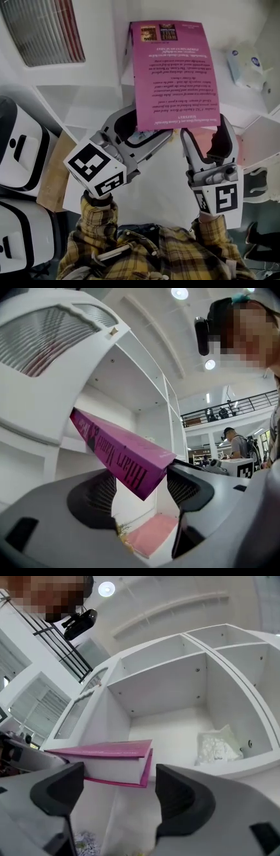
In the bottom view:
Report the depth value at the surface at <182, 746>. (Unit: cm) 35.8 cm
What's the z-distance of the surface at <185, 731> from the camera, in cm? 38.7 cm
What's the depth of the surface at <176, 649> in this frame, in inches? 19.4 in
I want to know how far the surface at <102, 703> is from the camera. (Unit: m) 0.340 m
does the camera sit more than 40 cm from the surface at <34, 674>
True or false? true
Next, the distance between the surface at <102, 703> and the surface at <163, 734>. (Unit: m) 0.282 m
